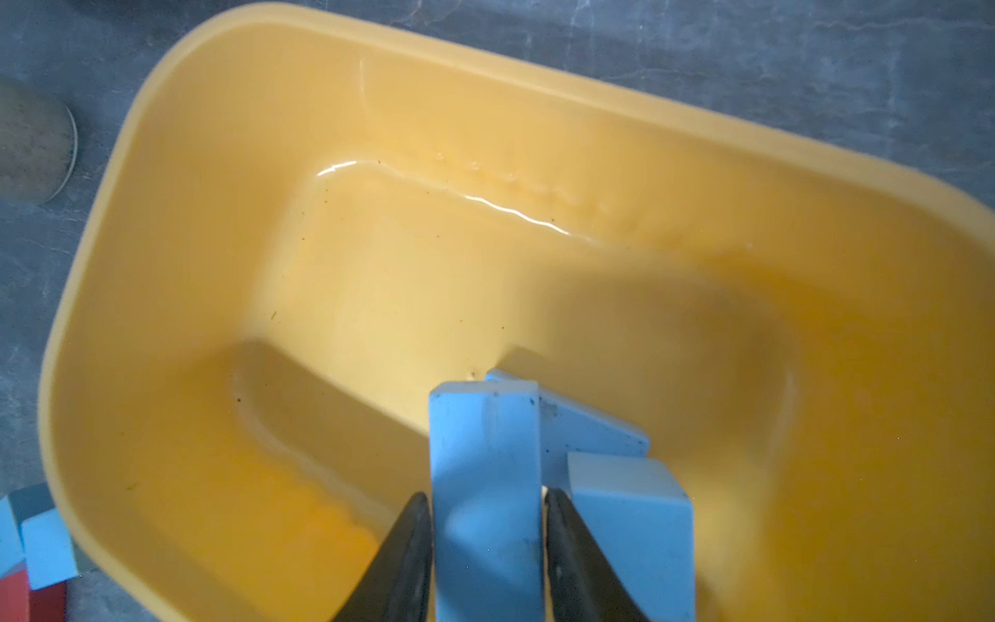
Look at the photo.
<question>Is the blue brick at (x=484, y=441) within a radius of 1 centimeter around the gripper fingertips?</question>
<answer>No.</answer>
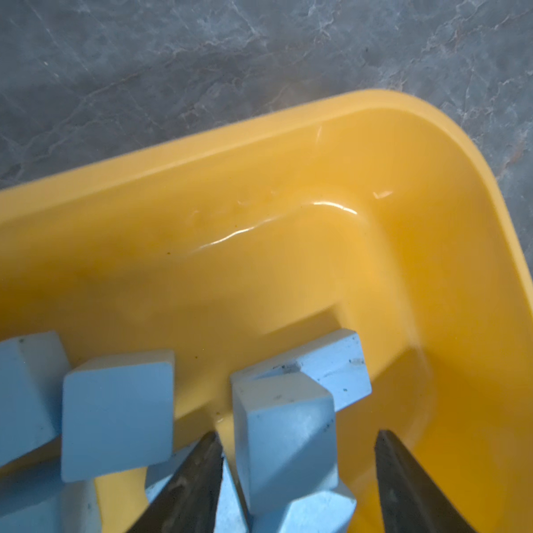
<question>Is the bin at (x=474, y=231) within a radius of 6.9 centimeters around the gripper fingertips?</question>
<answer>No.</answer>
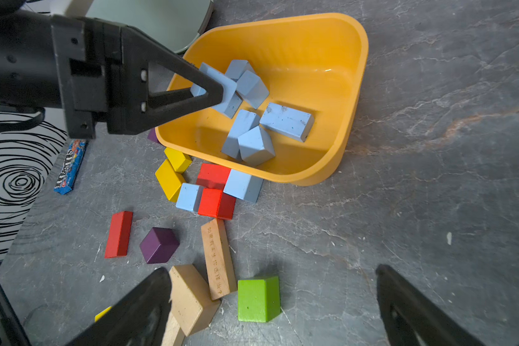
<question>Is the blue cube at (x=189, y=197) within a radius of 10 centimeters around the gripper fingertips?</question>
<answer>No.</answer>
